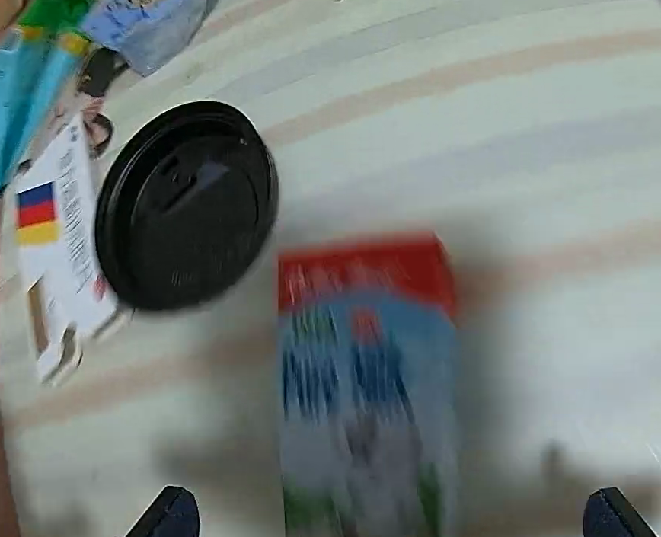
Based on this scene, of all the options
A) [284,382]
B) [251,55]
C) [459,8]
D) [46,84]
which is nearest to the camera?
[284,382]

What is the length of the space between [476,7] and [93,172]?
220 millimetres

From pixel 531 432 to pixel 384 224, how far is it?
0.302 ft

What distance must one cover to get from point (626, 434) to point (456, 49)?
169mm

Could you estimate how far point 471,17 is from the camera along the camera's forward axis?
0.190 m

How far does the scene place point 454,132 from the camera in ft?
0.582

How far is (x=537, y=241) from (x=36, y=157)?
0.332 metres

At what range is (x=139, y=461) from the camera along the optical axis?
0.635 ft

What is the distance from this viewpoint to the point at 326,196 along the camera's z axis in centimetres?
19.0

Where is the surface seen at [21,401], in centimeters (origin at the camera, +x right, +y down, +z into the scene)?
(-19.6, 7.1, 24.0)

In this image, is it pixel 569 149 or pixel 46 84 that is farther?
pixel 46 84

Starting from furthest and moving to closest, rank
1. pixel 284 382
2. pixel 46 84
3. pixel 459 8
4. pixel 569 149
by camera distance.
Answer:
pixel 46 84 → pixel 459 8 → pixel 569 149 → pixel 284 382

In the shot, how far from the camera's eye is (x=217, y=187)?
20.6cm

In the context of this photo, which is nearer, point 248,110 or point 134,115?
point 248,110

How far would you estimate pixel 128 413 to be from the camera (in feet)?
0.663

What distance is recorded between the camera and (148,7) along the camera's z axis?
23.8cm

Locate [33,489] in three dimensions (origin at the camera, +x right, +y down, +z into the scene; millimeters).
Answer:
(-187, 121, 222)

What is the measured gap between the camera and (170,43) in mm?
247

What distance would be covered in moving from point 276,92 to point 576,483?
208 mm

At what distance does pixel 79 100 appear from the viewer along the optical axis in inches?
11.40

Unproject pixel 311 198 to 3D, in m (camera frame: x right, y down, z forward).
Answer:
(-0.008, -0.029, 0.192)

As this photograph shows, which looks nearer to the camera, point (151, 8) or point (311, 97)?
point (311, 97)
